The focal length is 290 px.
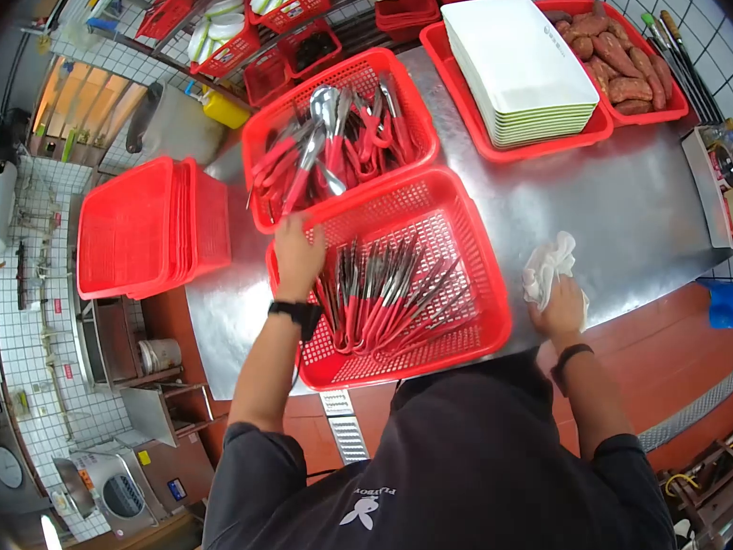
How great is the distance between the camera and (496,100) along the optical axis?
0.40 metres

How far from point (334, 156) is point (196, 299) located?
69.8cm

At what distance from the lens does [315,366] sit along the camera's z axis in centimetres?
61.1

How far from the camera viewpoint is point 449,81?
0.49 meters

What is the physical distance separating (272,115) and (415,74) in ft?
1.27

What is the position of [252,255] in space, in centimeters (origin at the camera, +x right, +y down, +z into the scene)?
(-32.7, -5.8, 79.0)

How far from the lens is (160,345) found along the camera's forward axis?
82.22 inches

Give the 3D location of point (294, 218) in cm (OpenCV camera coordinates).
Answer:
(-12.5, -9.9, 49.4)

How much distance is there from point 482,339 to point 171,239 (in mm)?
735

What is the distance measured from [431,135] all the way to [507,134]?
142 mm

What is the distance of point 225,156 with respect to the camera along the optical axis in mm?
858

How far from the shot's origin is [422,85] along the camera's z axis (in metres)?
0.62

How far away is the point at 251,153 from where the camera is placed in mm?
643

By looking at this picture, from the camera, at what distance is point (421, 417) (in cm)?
40.5

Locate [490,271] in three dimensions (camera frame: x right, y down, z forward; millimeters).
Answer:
(206, -6, 456)

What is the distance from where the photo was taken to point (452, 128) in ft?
1.93

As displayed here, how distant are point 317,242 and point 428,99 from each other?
0.46 m

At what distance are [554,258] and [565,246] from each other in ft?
0.13
